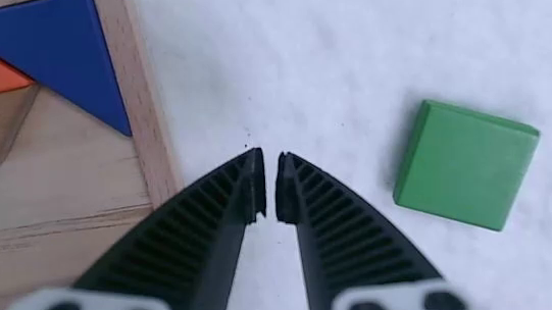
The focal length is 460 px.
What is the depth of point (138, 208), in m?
0.16
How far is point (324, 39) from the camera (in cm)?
14.6
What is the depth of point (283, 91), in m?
0.15
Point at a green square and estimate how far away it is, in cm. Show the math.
Location: (467, 165)
Edges: (404, 149), (522, 180)
Span in pixels = √((522 − 404)² + (180 − 149)²) = 122 px
Physical span ≈ 3.7 cm
Depth = focal length × physical span ÷ span in pixels = 460 × 3.7 ÷ 122 = 14.0 cm
